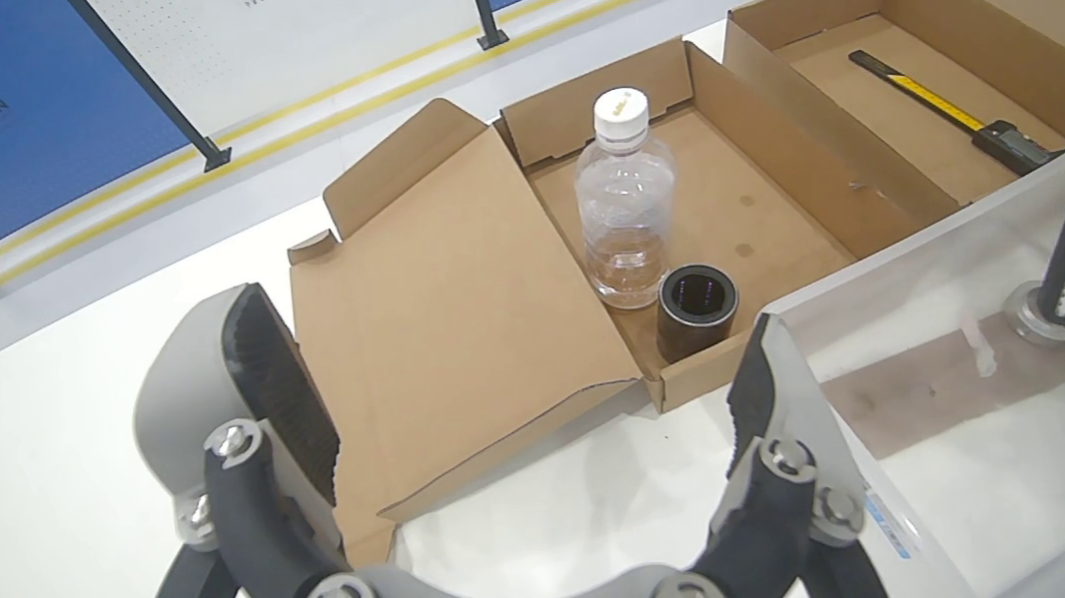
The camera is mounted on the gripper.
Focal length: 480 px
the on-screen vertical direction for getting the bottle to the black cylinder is down
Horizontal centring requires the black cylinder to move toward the left.
